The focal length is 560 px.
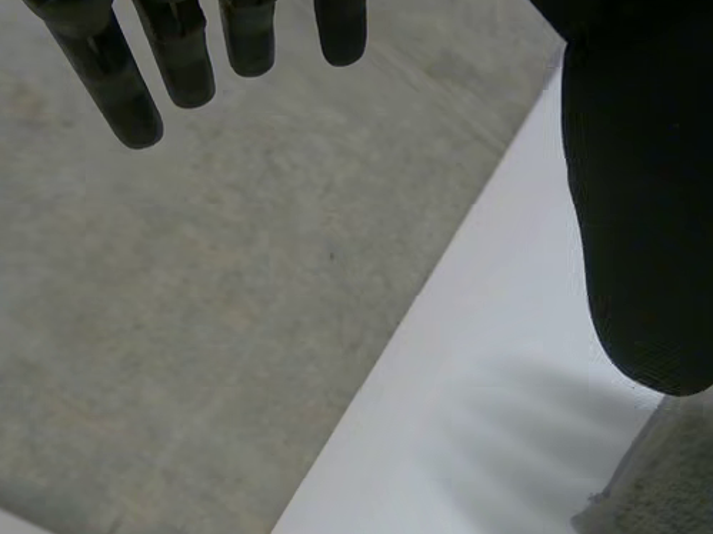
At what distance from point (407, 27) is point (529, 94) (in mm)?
156

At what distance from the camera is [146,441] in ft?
1.752

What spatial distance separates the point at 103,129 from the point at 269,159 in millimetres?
154

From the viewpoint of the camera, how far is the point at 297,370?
56.9 centimetres

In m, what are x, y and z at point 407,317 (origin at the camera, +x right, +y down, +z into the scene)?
(0.053, 0.053, 0.582)

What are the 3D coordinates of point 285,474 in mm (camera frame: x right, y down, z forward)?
(-73, 212, 566)

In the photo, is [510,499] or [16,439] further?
[16,439]

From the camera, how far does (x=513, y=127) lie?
0.626m

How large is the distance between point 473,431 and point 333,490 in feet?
0.599

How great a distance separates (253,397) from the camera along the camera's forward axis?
1.832 feet

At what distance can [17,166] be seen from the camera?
0.504 meters

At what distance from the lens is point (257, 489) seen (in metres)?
0.560

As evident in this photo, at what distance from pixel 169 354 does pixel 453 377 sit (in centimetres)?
27.7

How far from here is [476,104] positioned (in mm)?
615

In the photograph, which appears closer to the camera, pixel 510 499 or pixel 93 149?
pixel 510 499

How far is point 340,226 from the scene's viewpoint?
578mm

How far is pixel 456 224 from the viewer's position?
23.97 inches

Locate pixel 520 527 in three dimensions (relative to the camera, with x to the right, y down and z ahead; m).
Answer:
(0.081, 0.130, 0.274)

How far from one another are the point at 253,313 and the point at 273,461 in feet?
0.500

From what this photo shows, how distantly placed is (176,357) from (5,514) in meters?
0.195

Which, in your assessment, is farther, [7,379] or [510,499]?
[7,379]
